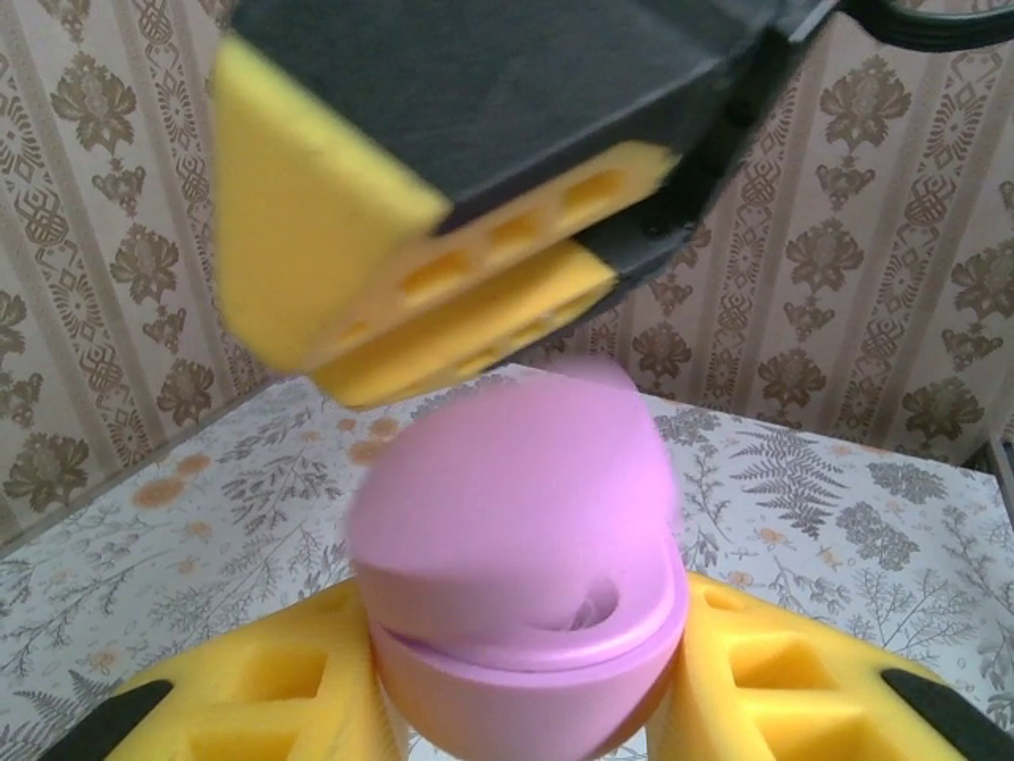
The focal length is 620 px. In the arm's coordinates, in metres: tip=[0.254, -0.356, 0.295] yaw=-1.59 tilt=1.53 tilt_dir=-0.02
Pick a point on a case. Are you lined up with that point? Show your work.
Case: pixel (523, 587)
Where the gripper would land if lowered vertically: (524, 607)
Gap right in the picture ≈ 0.000 m
Gap up in the picture ≈ -0.021 m (as if seen from straight overhead; perspective puts the point's pixel above the landing spot)
Picture right, in the arm's axes = (cos(yaw), sin(yaw)) = (cos(-1.59), sin(-1.59)) = (-0.019, -1.000)
Picture up, in the arm's axes = (-sin(yaw), cos(yaw)) = (1.000, -0.019)
Move = gap right × picture right + gap up × picture up = 0.000 × (-0.019, -1.000) + (-0.021) × (1.000, -0.019) = (-0.021, 0.000) m
Goal = tip + move = (0.254, -0.356) + (-0.021, 0.000) = (0.233, -0.356) m
Distance to move = √((-0.021)² + 0.000²) = 0.021 m
Lined up (within 0.02 m)? 0.021 ≥ 0.02, so no
